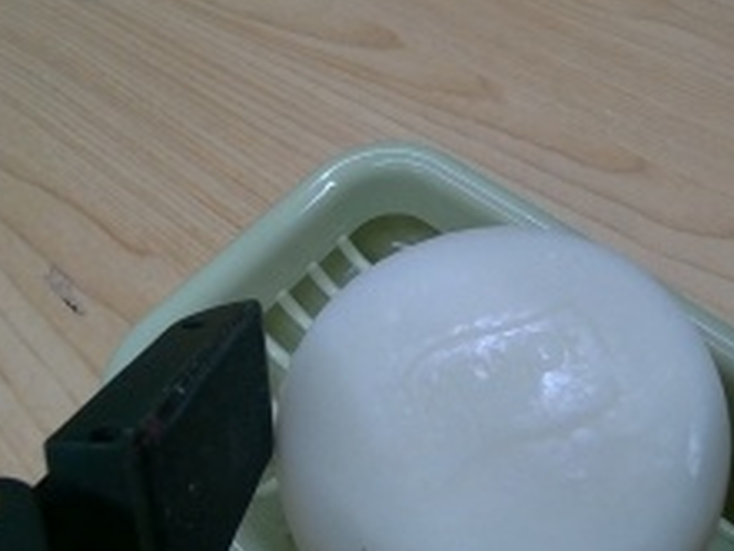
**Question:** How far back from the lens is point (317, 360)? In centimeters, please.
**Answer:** 9.1 cm or so.

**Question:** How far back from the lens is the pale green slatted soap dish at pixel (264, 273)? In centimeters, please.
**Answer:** 14.6 cm or so.

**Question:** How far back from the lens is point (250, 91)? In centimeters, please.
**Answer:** 21.8 cm or so.

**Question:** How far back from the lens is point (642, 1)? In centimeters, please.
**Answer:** 21.1 cm or so.

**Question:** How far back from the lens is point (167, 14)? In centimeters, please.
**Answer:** 24.4 cm or so.

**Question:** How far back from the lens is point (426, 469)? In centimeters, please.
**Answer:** 9.2 cm or so.

